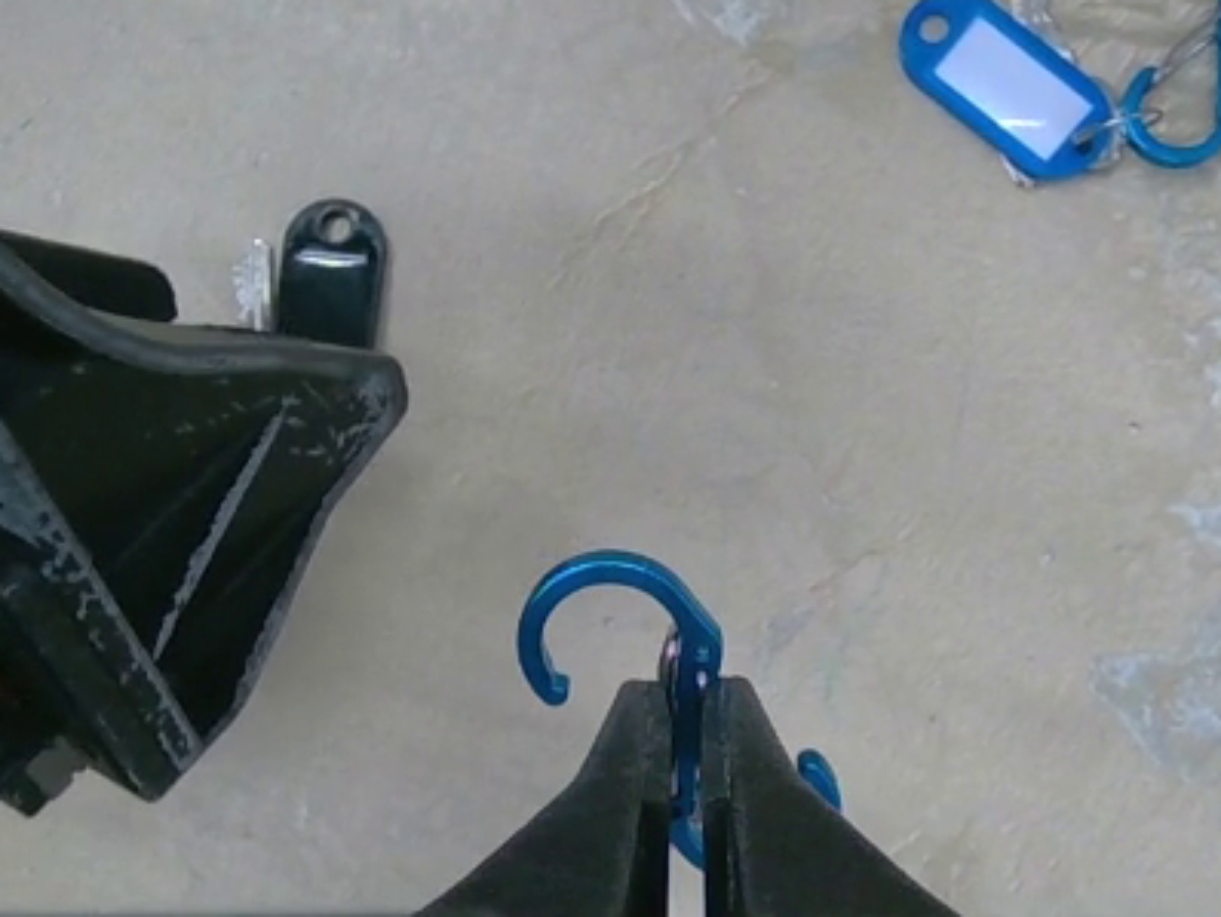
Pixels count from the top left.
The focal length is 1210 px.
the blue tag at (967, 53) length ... 48 millimeters.
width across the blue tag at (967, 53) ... 22 millimeters.
